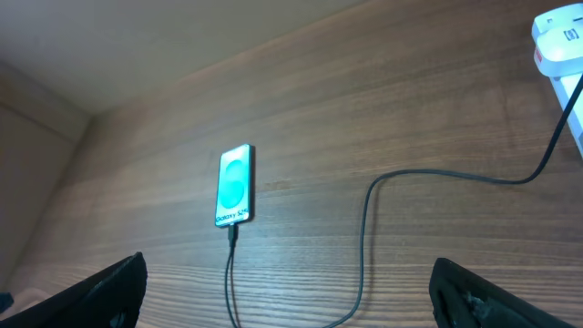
The Euclidean distance from the gripper fingertips to the phone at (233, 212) is 392 millimeters.
